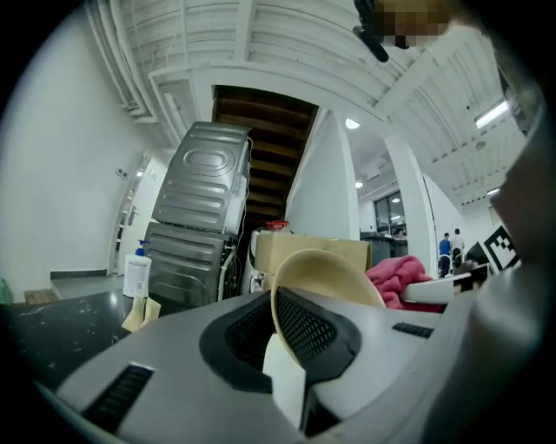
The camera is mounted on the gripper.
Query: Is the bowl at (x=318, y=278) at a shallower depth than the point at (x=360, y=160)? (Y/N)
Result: Y
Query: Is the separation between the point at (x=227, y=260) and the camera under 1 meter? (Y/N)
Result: Y
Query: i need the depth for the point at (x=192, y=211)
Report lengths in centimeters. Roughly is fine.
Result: 68 centimeters
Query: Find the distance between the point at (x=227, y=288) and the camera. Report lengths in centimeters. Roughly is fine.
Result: 75 centimeters
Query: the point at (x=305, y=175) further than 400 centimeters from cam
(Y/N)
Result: N
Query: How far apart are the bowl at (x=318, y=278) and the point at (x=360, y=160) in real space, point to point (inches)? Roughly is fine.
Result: 158 inches
